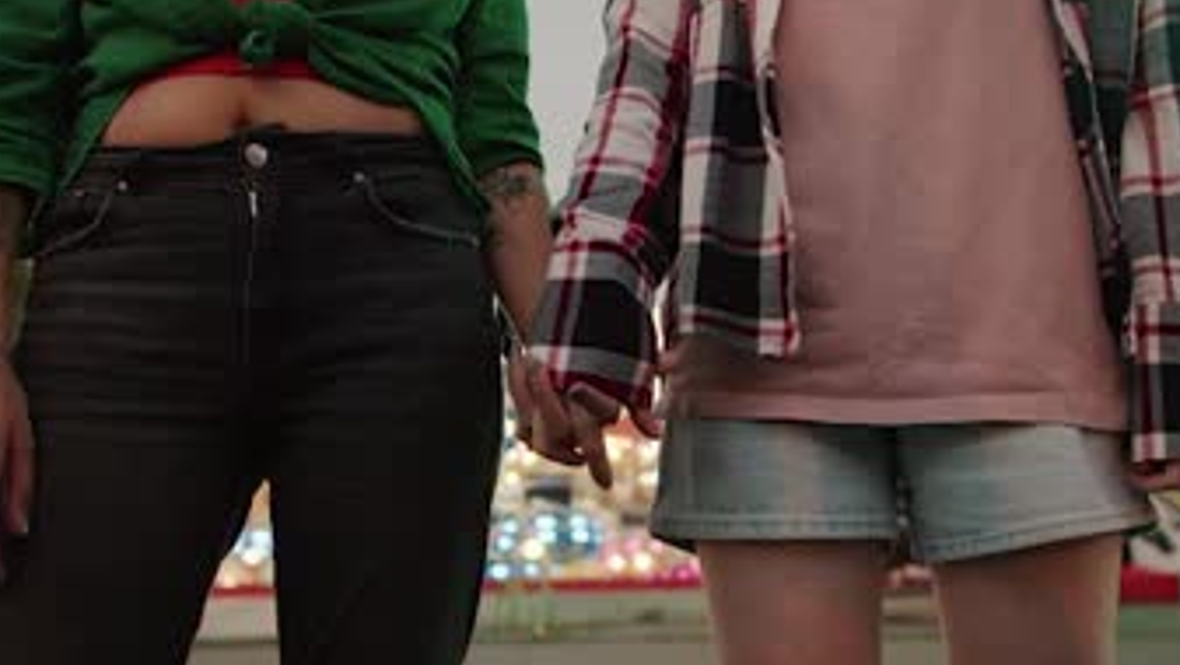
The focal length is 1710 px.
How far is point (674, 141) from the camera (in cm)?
141.6
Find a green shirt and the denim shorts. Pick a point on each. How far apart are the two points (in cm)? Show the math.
Green shirt: at (183, 15), depth ≈ 133.9 cm
Denim shorts: at (894, 484), depth ≈ 138.1 cm
Offset across the image ≈ 67.5 cm
Depth offset = 138.1 - 133.9 = 4.2 cm
Total distance = √(offset across the image² + depth offset²) = √(67.5² + 4.2²) = 67.6 cm
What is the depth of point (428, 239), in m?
1.347
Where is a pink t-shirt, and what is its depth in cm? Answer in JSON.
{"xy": [926, 204], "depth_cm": 137.8}
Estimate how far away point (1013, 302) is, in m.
1.354
